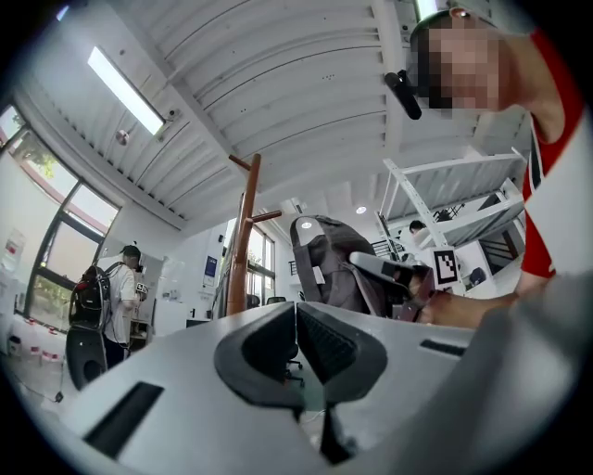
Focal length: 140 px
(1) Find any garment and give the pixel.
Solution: column 324, row 260
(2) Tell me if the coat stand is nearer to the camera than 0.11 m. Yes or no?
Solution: no
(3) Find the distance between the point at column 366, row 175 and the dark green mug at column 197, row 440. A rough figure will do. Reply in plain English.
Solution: No dark green mug in view, so I can't say.
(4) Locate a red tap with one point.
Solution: I don't see the red tap anywhere in the frame.
